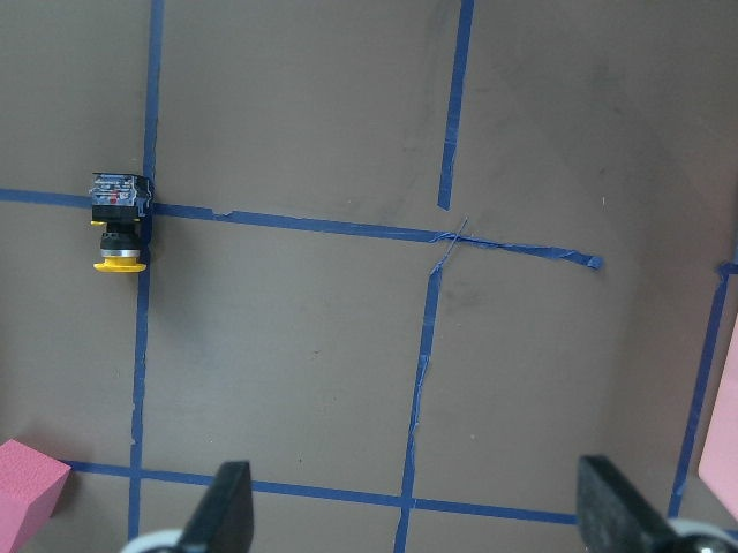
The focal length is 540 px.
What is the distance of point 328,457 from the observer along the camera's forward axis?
0.47 m

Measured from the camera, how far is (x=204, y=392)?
465 millimetres

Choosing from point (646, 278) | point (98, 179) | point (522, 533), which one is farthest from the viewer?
point (522, 533)

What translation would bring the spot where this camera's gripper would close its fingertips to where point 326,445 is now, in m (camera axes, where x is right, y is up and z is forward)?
(-0.050, -0.089, 0.309)

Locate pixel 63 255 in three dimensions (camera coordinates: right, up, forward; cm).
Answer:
(-25.8, 2.0, 45.0)

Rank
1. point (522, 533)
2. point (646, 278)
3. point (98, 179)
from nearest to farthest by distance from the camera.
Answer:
point (98, 179)
point (646, 278)
point (522, 533)

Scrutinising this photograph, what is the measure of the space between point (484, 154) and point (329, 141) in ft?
0.41

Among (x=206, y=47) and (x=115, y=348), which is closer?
(x=206, y=47)

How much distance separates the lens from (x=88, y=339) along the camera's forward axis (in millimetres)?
461

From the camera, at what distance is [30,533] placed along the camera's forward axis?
45.3cm

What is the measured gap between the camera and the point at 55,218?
0.45 meters

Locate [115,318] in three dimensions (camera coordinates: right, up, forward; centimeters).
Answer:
(-21.7, -3.4, 45.7)

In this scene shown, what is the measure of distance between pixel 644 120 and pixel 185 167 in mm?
368

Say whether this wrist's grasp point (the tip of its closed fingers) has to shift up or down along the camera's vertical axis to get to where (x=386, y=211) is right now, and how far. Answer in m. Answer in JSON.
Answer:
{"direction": "up", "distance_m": 0.112}

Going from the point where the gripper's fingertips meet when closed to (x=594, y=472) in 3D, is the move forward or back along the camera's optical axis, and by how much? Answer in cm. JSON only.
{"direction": "back", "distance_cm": 2.6}

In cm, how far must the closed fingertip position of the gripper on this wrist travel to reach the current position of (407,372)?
29.9

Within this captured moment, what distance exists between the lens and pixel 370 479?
47.3cm

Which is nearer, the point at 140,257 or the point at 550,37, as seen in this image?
the point at 550,37

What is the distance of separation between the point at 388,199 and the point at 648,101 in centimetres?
21.8

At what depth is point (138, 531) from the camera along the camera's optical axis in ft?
1.60

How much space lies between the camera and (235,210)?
1.444 ft

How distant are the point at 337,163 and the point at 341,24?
0.10 m

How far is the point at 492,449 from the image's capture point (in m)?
0.47

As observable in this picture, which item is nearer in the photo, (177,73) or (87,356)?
(177,73)

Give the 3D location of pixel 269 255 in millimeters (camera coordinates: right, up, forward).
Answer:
(-84, 19, 445)

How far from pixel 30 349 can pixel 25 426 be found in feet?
0.24

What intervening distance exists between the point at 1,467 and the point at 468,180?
45.1 cm
